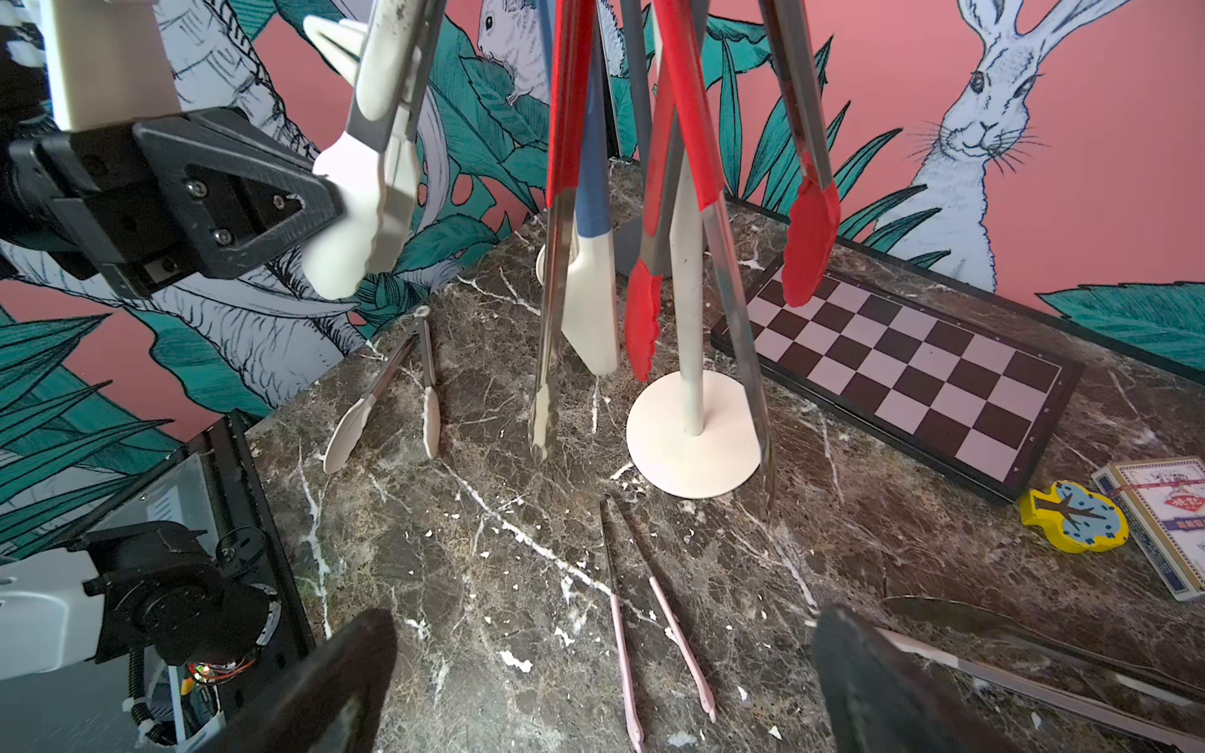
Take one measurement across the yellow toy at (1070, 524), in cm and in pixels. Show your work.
True size ≈ 5.0 cm
Edge pixels: (1059, 549), (1087, 491)
Size in pixels = √((1087 - 1059)² + (549 - 491)²) = 64 px
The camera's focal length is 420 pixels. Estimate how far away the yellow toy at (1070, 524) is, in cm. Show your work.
Distance = focal length × true size / size in pixels = 420 × 5.0 / 64 = 32.8 cm
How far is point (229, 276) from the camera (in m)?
0.217
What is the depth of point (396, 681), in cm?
36.6
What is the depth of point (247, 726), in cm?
6.3
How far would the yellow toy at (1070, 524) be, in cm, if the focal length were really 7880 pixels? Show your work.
Distance = focal length × true size / size in pixels = 7880 × 5.0 / 64 = 615.6 cm
